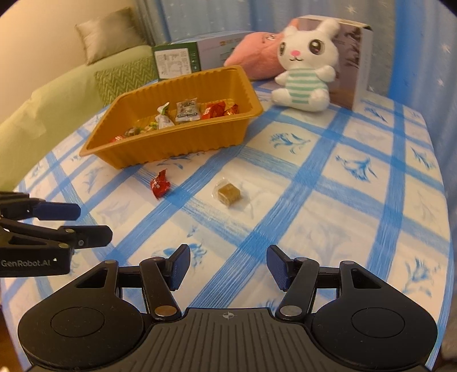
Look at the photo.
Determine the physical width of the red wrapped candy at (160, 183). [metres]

Around 0.026m across.

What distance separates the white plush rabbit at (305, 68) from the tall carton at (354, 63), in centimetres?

They're about 10.9cm apart.

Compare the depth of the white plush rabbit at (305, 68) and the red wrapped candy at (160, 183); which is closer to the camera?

It's the red wrapped candy.

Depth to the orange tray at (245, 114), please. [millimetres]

Approximately 244mm.

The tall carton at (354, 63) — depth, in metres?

It's roughly 0.290m from the lens.

